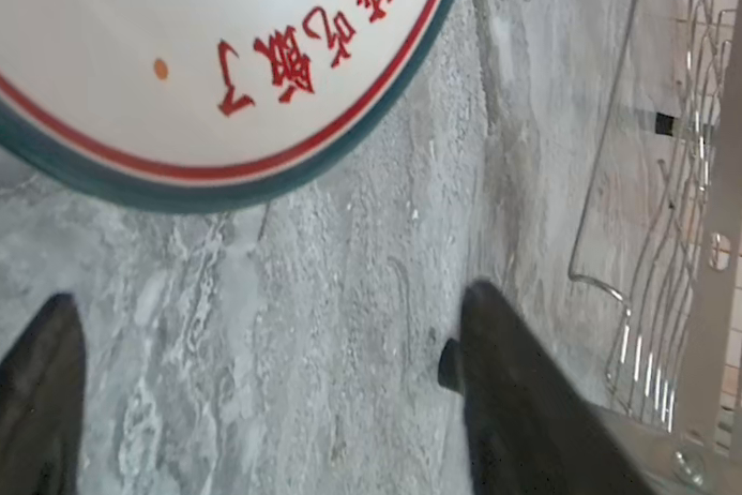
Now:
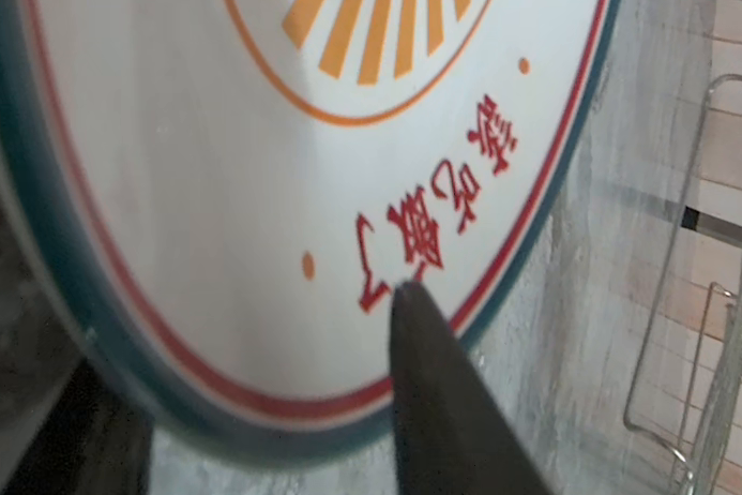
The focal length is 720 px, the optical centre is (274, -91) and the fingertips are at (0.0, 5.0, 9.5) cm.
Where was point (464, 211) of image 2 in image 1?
[338, 50]
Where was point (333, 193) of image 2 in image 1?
[189, 18]
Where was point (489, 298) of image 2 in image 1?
[363, 116]
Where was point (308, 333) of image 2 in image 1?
[163, 118]
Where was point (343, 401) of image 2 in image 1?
[213, 165]
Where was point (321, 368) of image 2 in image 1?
[178, 144]
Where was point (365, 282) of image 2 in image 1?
[227, 93]
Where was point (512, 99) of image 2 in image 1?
out of view
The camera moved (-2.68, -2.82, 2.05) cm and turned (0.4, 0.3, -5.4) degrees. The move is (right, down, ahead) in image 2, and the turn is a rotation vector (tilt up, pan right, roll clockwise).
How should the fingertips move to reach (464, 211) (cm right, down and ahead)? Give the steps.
Same point in image 1: (338, 50)
Lens distortion: small
With the camera's turn undone = (338, 50) rotated by (-0.4, -0.3, 5.4) degrees = (320, 60)
Disparity in y = 60 - 211 = -151 px
Pixels from centre = 60 - (-91) = 151 px
Depth = (focal length · move down - pixels from centre · move ahead) / disparity = (720 · (-2.82) - 151 · 2.05) / (-151) = (-2030.4 - 309.55) / (-151) = -2339.95 / (-151) = 15.5 cm
Right of the camera ≈ 4.1 cm
Down from the camera ≈ 6.1 cm
From the fingertips = (right, down, depth) - fingertips = (4.1, 6.1, 15.5) - (0.0, 5.0, 9.5) = (4.1, 1.1, 6.0) cm
Between the fingers? no
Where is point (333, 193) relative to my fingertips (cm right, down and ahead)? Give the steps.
Same point in image 1: (189, 18)
Lens distortion: small
With the camera's turn undone = (189, 18) rotated by (-0.4, -0.3, 5.4) degrees = (175, 15)
Disparity in y = 15 - 193 = -178 px
Pixels from centre = 15 - (-91) = 106 px
Depth = (focal length · move down - pixels from centre · move ahead) / disparity = (720 · (-2.82) - 106 · 2.05) / (-178) = (-2030.4 - 217.3) / (-178) = -2247.7 / (-178) = 12.6 cm
Right of the camera ≈ 1.0 cm
Down from the camera ≈ 4.6 cm
From the fingertips = (right, down, depth) - fingertips = (1.0, 4.6, 12.6) - (0.0, 5.0, 9.5) = (1.0, -0.4, 3.1) cm
Between the fingers? no
